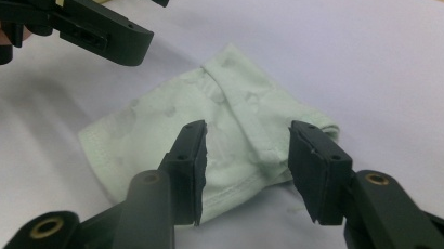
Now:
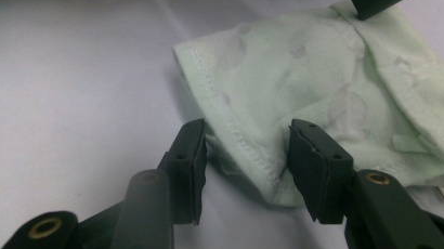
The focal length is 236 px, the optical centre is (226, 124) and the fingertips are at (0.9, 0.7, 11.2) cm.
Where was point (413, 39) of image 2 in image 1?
[258, 75]
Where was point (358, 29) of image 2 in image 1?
[217, 80]
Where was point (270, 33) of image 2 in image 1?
[152, 100]
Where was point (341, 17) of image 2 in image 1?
[206, 73]
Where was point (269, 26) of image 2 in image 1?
[151, 96]
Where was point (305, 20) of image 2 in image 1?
[178, 83]
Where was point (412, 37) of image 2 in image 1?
[257, 74]
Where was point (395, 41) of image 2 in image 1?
[246, 80]
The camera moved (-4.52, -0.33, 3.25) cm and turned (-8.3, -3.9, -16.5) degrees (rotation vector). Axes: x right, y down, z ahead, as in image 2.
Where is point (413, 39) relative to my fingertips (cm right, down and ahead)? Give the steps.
Same point in image 1: (258, 75)
Lens distortion: small
Without the rotation = (258, 75) rotated by (8.3, 3.9, 16.5) degrees = (294, 52)
Parallax in x = 294 - 413 = -119 px
Pixels from centre = 294 - 226 = 68 px
Depth = (focal length * move right - pixels from centre * move ahead) / parallax = (236 * (-4.52) - 68 * 3.25) / (-119) = (-1066.72 - 221) / (-119) = -1287.72 / (-119) = 10.8 cm
Right of the camera = (x - centre x) * depth / focal length = (413 - 226) * 10.8 / 236 = 8.6 cm
Down from the camera = (y - centre y) * depth / focal length = (39 - 124) * 10.8 / 236 = -3.9 cm
Offset = (right, down, depth) - fingertips = (8.6, -3.9, 10.8) - (0.9, 0.7, 11.2) = (7.7, -4.6, -0.4) cm
Would the fingertips close on that exact spot? no
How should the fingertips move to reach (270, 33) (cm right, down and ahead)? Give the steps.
Same point in image 1: (152, 100)
Lens distortion: small
Without the rotation = (152, 100) rotated by (8.3, 3.9, 16.5) degrees = (182, 48)
Parallax in x = 182 - 270 = -88 px
Pixels from centre = 182 - 226 = -44 px
Depth = (focal length * move right - pixels from centre * move ahead) / parallax = (236 * (-4.52) - (-44) * 3.25) / (-88) = (-1066.72 - (-143)) / (-88) = -923.72 / (-88) = 10.5 cm
Right of the camera = (x - centre x) * depth / focal length = (270 - 226) * 10.5 / 236 = 2.0 cm
Down from the camera = (y - centre y) * depth / focal length = (33 - 124) * 10.5 / 236 = -4.0 cm
Offset = (right, down, depth) - fingertips = (2.0, -4.0, 10.5) - (0.9, 0.7, 11.2) = (1.1, -4.7, -0.7) cm
Would the fingertips close on that exact spot? no
